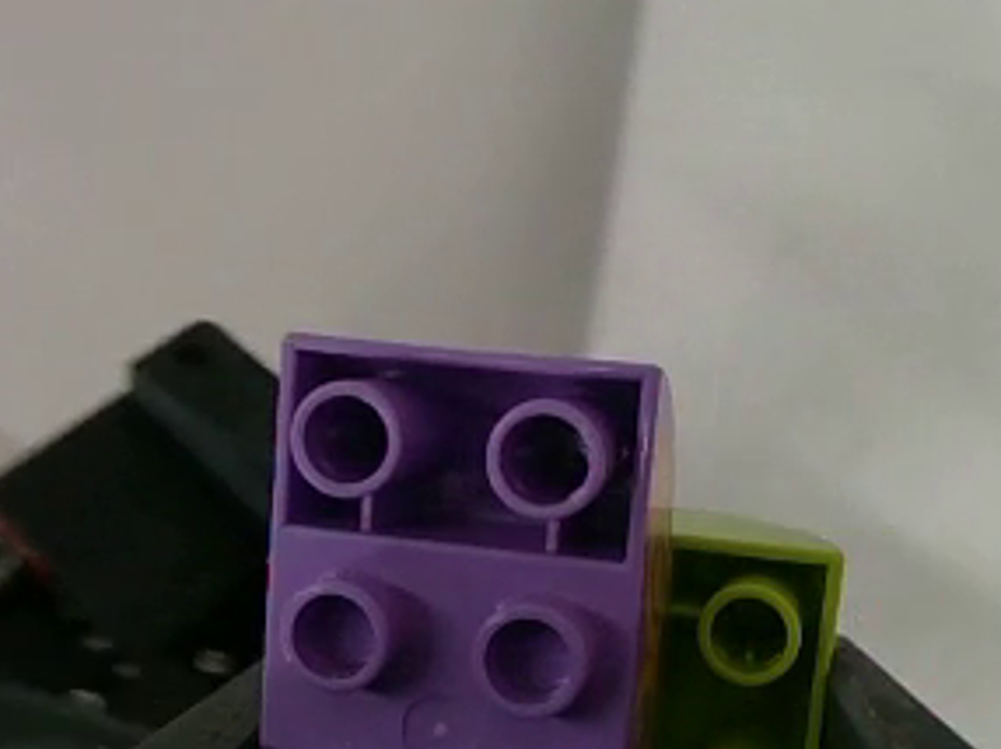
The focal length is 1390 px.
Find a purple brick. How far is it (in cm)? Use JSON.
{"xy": [467, 498], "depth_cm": 11.5}
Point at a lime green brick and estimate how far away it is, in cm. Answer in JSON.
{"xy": [747, 645], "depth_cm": 12.9}
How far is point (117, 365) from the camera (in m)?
0.71
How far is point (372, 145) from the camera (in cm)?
72.0
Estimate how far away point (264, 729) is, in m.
0.12
